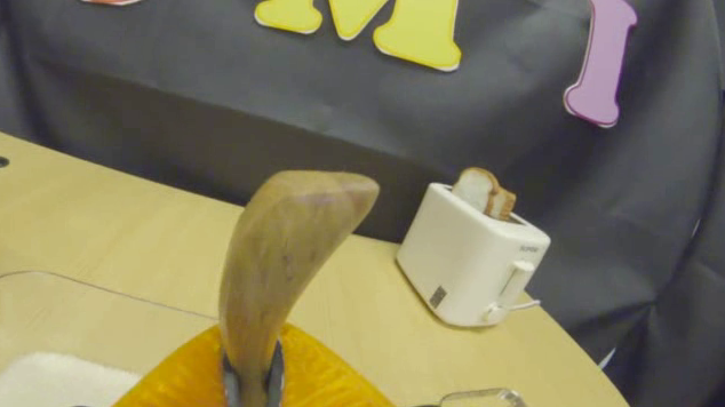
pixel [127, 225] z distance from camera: 43 centimeters.
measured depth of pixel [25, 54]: 46 centimeters.
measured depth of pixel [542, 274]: 73 centimeters.
